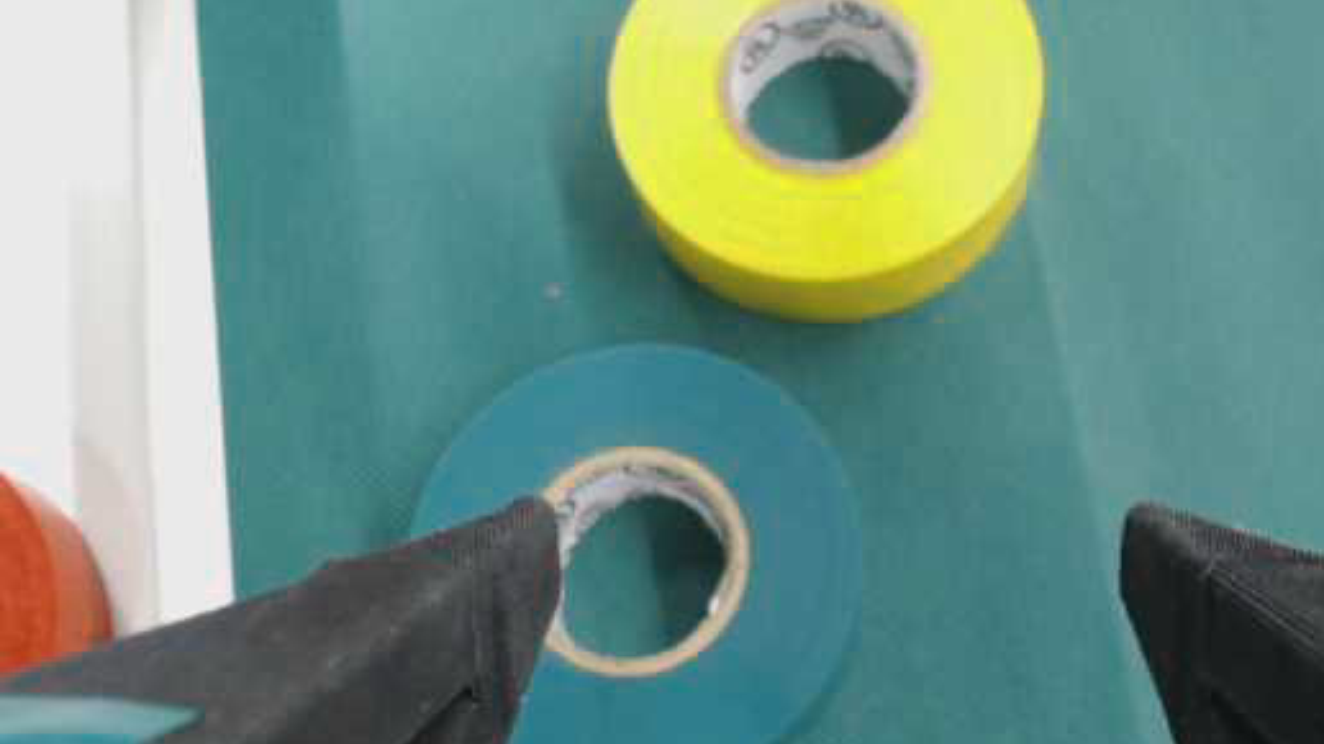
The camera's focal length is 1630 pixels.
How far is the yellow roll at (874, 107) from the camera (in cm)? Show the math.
Physical span ≈ 7.3 cm
Endpoints: (609, 107), (1040, 107)
Apparent span = 1040 - 609 = 431 px
Distance = focal length × physical span / apparent span = 1630 × 7.3 / 431 = 27.6 cm
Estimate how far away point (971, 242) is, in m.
0.275
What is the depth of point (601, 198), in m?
0.296
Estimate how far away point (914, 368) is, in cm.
28.2
